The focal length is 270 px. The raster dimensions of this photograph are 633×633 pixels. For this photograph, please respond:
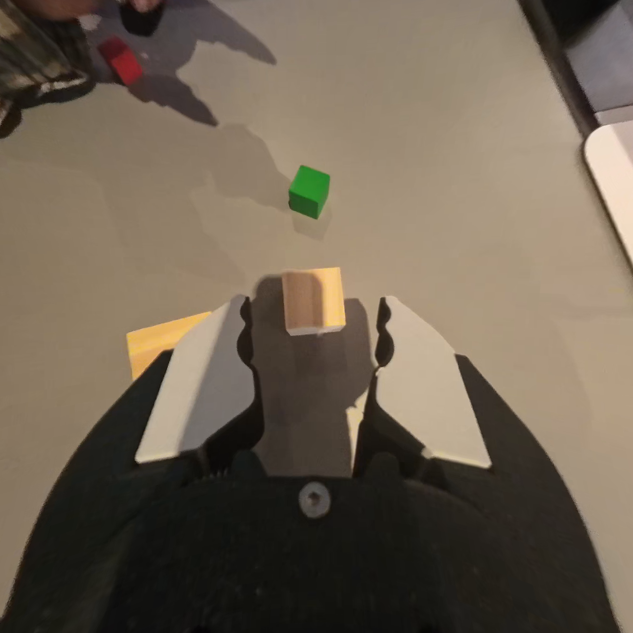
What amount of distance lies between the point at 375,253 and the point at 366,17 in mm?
246

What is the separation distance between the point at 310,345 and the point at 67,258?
0.686 ft

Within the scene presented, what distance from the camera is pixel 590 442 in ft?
0.635

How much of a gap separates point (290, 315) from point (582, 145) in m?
0.304

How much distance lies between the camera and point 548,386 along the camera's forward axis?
201mm

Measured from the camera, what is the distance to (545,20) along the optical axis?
26.1cm

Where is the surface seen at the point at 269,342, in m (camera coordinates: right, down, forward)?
(-0.036, 0.020, 0.205)

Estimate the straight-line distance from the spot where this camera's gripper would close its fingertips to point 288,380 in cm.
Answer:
8.4

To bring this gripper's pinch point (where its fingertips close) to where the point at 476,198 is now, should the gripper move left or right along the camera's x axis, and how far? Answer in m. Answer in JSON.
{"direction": "right", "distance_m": 0.138}

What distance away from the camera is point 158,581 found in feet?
0.130

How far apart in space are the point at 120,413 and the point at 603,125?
0.406 metres

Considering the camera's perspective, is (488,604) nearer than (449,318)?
Yes

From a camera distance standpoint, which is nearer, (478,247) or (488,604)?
(488,604)

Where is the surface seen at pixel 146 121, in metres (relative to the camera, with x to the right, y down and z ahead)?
(-0.153, -0.175, 0.239)

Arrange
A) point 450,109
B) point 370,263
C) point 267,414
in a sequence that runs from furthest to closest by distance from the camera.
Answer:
point 450,109 > point 370,263 > point 267,414

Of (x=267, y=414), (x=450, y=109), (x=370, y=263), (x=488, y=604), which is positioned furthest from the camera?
(x=450, y=109)

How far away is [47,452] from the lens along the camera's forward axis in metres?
0.190

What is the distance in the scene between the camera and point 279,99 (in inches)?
9.62

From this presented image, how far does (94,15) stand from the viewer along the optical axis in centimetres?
25.9

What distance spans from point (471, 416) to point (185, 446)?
0.071 metres

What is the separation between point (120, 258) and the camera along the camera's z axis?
0.216m

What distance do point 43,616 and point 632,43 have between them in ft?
1.680

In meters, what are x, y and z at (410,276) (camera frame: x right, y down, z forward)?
(0.076, -0.033, 0.216)

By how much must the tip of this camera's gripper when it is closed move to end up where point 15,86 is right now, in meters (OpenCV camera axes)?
(-0.248, -0.180, 0.076)

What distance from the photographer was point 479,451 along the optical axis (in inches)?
2.43

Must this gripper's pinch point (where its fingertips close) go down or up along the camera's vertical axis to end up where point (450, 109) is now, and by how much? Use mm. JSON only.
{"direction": "up", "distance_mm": 180}
